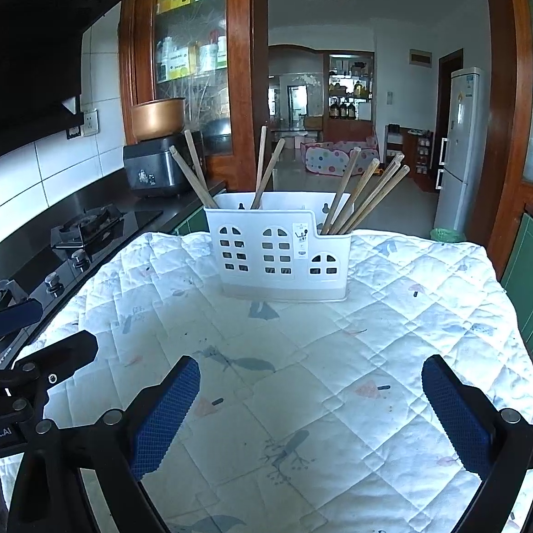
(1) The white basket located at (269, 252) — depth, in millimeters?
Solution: The camera is 368 millimeters from the white basket located at (269, 252).
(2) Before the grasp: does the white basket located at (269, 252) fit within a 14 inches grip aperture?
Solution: yes
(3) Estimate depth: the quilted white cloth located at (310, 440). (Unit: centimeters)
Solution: The camera is 23.8 centimeters from the quilted white cloth located at (310, 440).
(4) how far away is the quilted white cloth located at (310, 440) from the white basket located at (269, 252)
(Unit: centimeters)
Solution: My estimate is 23.5 centimeters.
